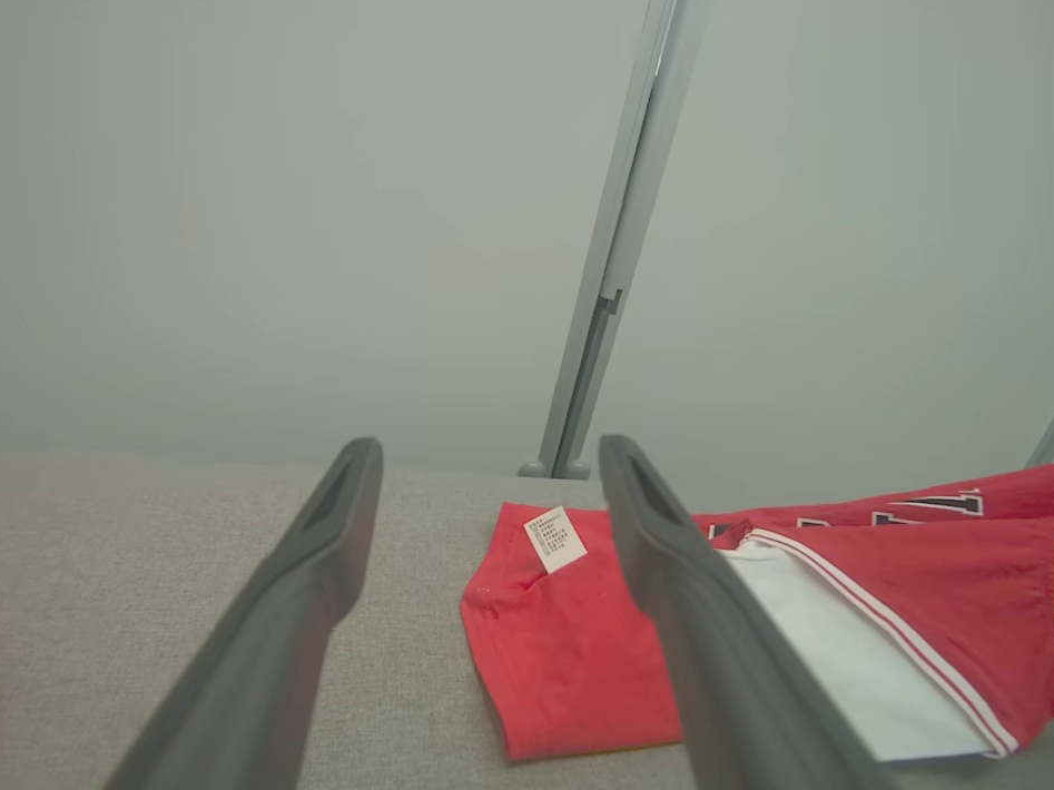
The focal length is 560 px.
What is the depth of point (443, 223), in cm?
62.7
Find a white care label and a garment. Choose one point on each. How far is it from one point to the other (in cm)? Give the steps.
White care label: at (551, 532), depth ≈ 31.9 cm
Garment: at (937, 588), depth ≈ 29.7 cm
Difference across the image ≈ 21.4 cm
Depth difference = 31.9 − 29.7 = 2.2 cm
Total distance = √(difference across the image² + depth difference²) = √(21.4² + 2.2²) = 21.5 cm
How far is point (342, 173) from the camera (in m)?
0.582
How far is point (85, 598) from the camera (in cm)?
26.4
